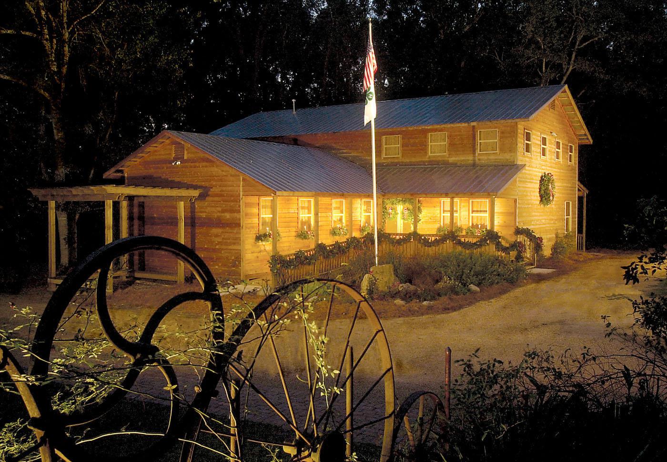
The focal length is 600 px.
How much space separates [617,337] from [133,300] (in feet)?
40.4

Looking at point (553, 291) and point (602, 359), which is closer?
point (602, 359)

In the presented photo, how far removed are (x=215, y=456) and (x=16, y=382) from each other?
4.08 meters

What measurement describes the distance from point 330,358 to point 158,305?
6.96 meters

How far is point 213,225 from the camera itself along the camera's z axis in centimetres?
2036

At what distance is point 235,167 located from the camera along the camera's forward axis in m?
19.5

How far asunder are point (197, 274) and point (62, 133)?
757 inches

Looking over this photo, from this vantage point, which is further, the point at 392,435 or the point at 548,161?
the point at 548,161

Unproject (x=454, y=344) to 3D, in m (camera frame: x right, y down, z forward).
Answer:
(2.31, 2.16, 11.48)

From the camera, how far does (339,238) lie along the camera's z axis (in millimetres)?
25188

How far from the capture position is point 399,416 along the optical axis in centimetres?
420

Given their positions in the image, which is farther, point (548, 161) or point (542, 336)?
point (548, 161)

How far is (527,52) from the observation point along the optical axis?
3772cm

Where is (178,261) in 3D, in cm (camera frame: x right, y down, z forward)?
(-534, 104, 2070)

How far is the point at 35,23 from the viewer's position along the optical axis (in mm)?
20766

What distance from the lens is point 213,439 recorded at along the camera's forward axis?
6633 millimetres

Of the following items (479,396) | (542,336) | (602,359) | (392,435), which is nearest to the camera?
(392,435)

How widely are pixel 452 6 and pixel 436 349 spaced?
38.9 m

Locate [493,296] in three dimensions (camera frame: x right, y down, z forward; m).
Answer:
(4.57, 1.87, 17.12)

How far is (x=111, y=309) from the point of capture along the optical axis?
1571 centimetres

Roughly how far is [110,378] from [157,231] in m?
19.2

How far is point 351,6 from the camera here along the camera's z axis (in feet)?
159

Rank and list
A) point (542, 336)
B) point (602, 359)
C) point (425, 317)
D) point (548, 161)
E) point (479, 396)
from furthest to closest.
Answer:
point (548, 161) → point (425, 317) → point (542, 336) → point (602, 359) → point (479, 396)
